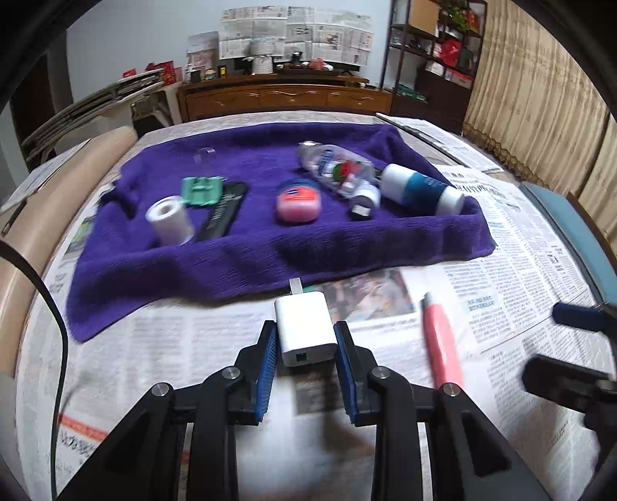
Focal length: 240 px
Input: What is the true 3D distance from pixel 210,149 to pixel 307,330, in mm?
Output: 257 mm.
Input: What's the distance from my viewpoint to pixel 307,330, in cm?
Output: 10.4 cm.
